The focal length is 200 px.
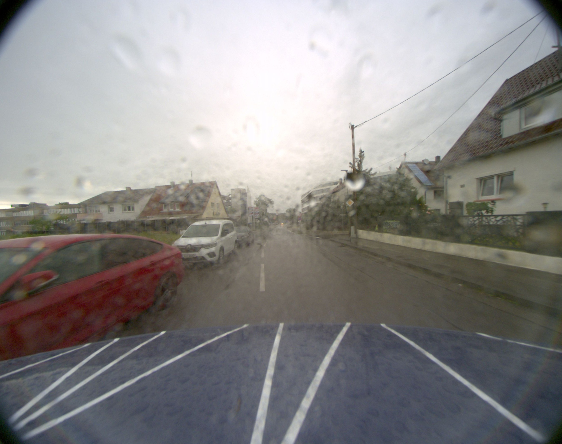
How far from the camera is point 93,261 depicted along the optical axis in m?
2.60

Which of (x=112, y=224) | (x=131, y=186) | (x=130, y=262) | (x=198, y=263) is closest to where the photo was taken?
(x=130, y=262)

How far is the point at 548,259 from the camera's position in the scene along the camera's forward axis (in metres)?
4.81

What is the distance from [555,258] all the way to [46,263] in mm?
9418

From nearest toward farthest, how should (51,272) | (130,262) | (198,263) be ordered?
(51,272), (130,262), (198,263)

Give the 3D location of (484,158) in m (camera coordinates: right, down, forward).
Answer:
(9.82, -3.20, 9.58)

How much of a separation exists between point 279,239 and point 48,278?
17.1m

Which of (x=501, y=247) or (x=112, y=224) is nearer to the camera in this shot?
(x=501, y=247)

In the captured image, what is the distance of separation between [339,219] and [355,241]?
12.3 meters

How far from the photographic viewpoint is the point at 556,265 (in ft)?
15.3

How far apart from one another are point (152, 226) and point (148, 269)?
98.6 feet

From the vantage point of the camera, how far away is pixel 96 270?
2606mm

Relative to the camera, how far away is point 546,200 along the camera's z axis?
783 cm

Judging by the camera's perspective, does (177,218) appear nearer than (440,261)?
No

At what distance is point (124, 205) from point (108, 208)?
3.37 m

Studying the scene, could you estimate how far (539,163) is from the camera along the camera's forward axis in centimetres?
796

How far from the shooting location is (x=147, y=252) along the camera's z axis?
3.67 metres

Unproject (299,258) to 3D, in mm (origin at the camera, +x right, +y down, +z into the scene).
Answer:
(828, 1602, 9117)

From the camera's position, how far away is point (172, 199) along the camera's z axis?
32.5 meters

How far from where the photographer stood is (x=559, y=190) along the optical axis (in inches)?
293

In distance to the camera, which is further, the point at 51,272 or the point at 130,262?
the point at 130,262

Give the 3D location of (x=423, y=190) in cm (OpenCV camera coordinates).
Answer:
(2150, -512, 2995)

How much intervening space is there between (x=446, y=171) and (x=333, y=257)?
960 centimetres
